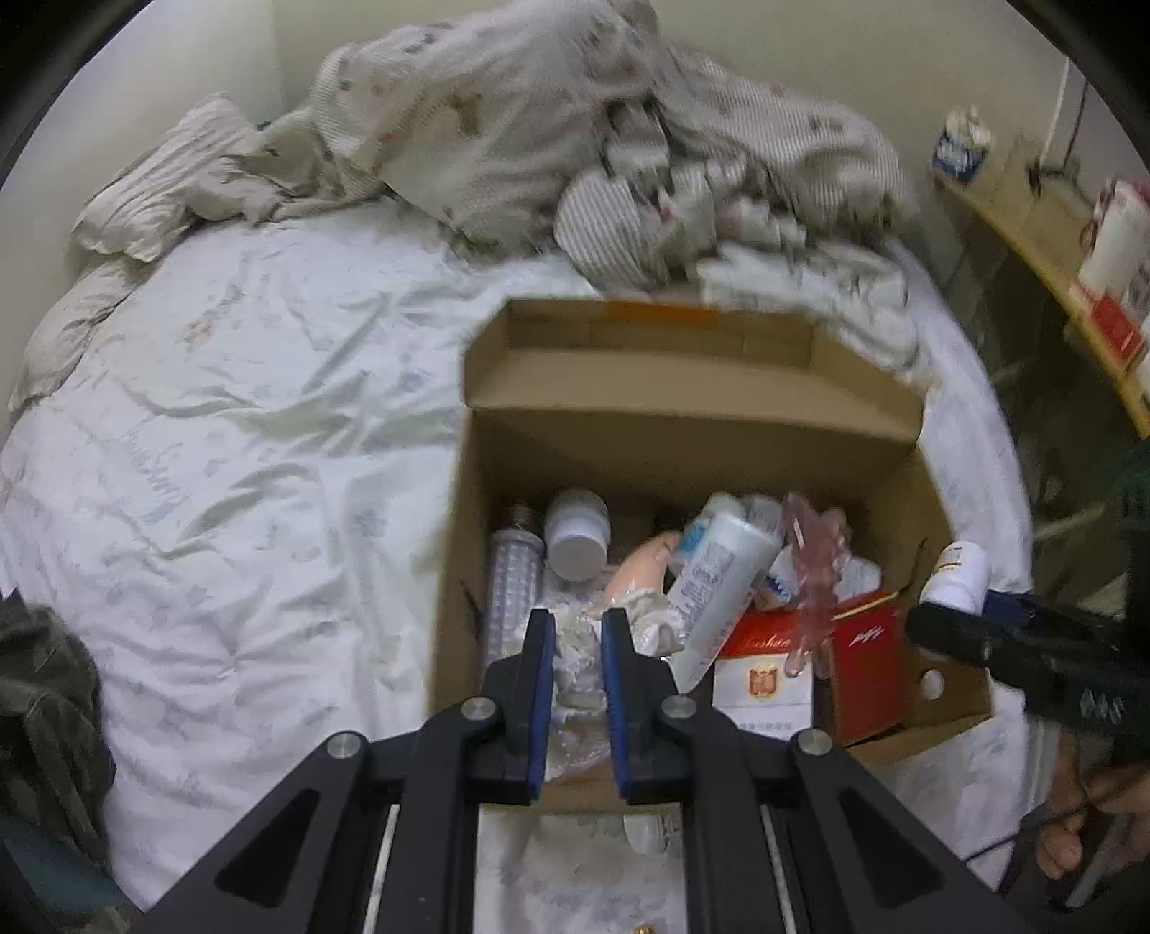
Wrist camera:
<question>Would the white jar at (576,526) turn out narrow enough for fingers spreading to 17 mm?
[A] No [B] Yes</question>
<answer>A</answer>
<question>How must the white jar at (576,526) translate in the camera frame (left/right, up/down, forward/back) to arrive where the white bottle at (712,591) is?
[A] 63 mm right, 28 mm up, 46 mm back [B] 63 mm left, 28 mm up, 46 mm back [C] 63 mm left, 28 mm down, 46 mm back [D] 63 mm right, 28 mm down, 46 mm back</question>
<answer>D</answer>
